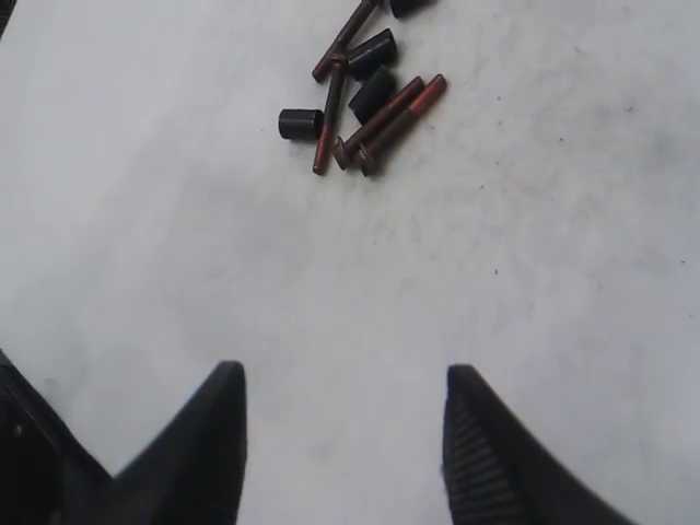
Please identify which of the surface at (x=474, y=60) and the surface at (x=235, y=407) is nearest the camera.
The surface at (x=235, y=407)
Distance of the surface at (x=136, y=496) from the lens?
7.6 cm
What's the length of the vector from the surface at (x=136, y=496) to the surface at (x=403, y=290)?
23.9 cm
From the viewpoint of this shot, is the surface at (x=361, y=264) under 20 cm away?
No
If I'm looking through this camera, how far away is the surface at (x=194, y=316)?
36.9 cm
